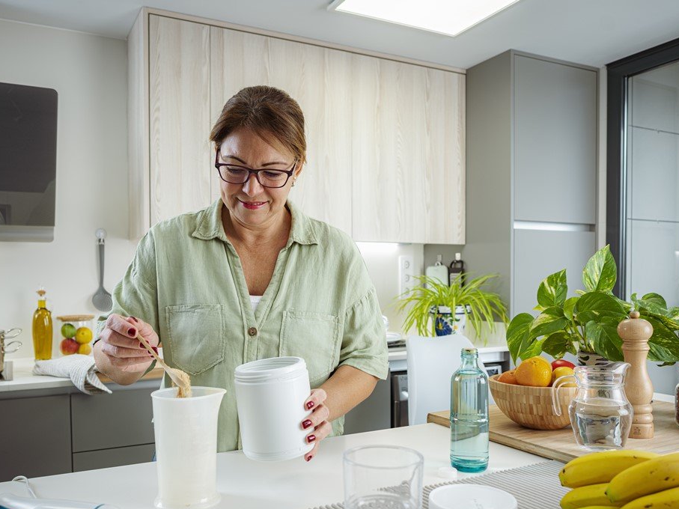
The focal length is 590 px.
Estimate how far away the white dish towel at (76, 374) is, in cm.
224.2
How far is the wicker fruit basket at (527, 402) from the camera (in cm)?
135.2
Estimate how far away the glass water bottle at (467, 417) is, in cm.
115.8
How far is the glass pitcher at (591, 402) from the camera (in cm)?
117.4
